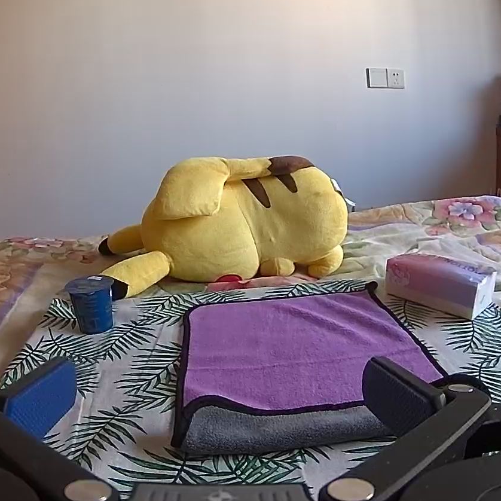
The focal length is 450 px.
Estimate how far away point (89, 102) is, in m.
1.652
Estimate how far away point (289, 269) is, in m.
0.796
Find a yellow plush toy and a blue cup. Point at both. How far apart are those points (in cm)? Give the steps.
Yellow plush toy: pixel (219, 217), depth ≈ 75.8 cm
Blue cup: pixel (90, 292), depth ≈ 55.8 cm
Difference across the image ≈ 20.1 cm
Depth difference = 75.8 − 55.8 = 20.0 cm
Total distance = √(difference across the image² + depth difference²) = √(20.1² + 20.0²) = 28.4 cm
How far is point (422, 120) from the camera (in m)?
1.699
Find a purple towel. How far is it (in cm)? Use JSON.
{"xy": [269, 373], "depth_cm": 46.1}
